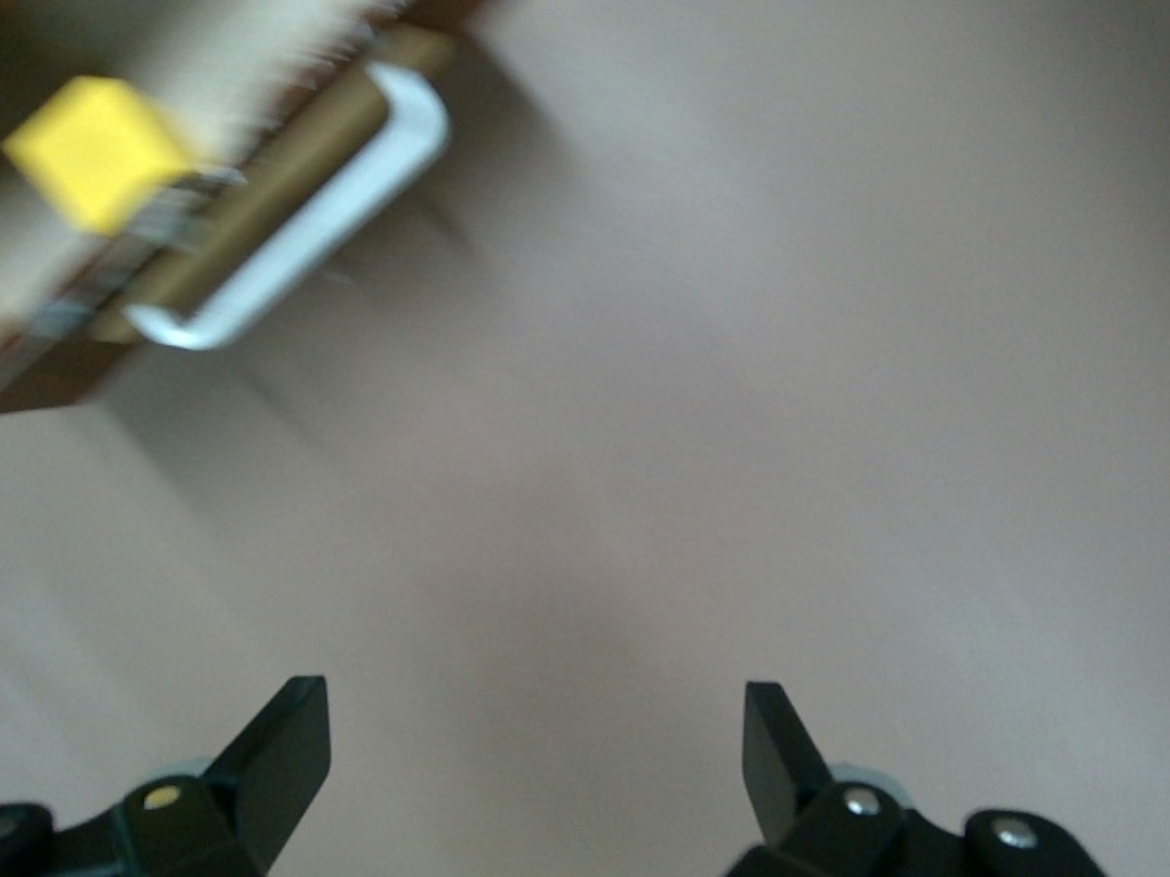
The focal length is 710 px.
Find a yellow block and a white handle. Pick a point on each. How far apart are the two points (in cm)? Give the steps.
Yellow block: at (95, 147), depth ≈ 30.0 cm
White handle: at (412, 137), depth ≈ 32.2 cm
Gap in the image plane ≈ 13.1 cm
Depth gap = 32.2 - 30.0 = 2.2 cm
Total distance = √(gap in the image plane² + depth gap²) = √(13.1² + 2.2²) = 13.3 cm
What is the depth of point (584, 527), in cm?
48.5
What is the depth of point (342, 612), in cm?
50.0
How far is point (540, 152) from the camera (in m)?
0.457
